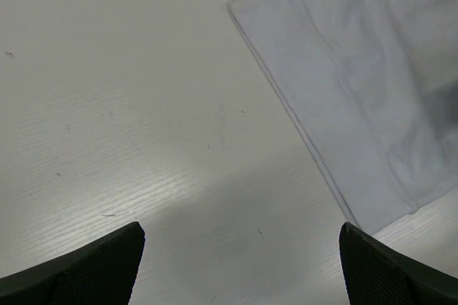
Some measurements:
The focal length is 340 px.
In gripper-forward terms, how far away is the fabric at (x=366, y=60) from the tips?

28.1 cm

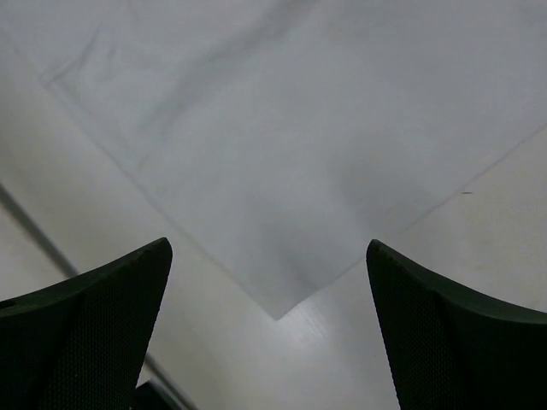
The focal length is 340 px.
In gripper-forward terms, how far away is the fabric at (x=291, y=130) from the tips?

13.9 cm

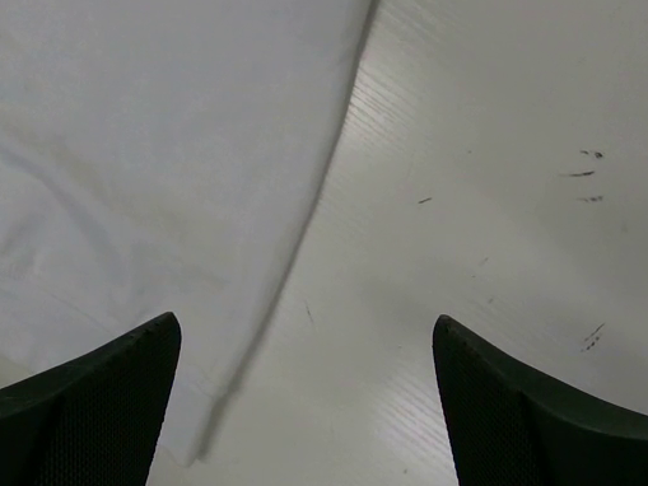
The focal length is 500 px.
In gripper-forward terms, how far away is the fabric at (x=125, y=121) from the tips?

18.8 cm

